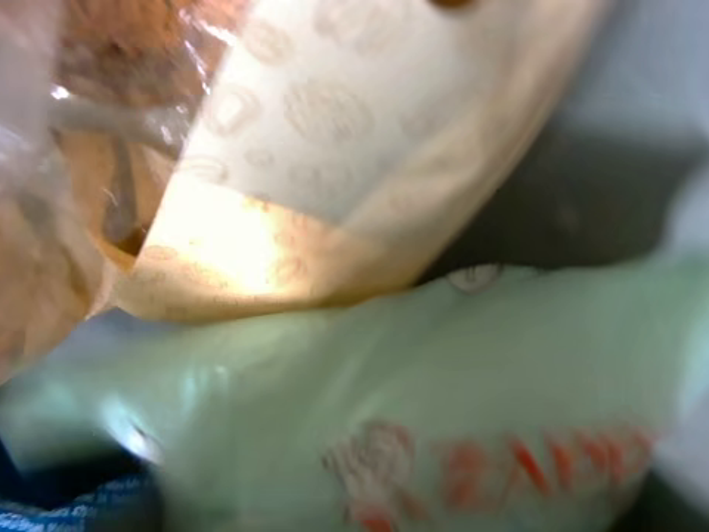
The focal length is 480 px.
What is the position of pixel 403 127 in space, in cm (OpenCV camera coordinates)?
(0.7, -1.8, 6.3)

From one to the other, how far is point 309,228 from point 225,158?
0.016 metres

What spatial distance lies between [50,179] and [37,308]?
23 millimetres

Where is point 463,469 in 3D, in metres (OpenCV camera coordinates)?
(0.015, 0.028, 0.064)

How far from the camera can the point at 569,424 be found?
65 millimetres

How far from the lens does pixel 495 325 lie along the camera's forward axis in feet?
0.246

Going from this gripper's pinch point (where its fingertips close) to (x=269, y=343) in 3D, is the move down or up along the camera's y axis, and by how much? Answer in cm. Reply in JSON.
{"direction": "up", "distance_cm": 2.2}

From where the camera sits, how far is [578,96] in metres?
0.079

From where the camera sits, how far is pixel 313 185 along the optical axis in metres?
0.068

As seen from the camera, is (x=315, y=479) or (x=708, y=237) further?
(x=708, y=237)

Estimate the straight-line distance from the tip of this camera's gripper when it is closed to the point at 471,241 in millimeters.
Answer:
42

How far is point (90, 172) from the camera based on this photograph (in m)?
0.090

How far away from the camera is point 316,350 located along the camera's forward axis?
0.251 feet

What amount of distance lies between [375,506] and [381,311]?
29mm

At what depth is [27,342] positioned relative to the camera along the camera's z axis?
3.57 inches

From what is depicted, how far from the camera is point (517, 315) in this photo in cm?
7.6

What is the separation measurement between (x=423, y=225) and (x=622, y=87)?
42mm

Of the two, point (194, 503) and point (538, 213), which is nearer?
point (194, 503)

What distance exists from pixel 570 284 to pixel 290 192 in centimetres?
5.0

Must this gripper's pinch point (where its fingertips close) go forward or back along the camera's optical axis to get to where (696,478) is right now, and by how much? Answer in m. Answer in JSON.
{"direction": "forward", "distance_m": 0.025}

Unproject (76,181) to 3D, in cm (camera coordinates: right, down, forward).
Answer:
(-4.9, -1.5, 9.1)

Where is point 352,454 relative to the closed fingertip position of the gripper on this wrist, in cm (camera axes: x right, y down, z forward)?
(-0.9, -0.8, -2.9)

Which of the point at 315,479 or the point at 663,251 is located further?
the point at 663,251

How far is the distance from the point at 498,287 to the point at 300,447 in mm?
42

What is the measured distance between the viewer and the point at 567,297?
0.078 m
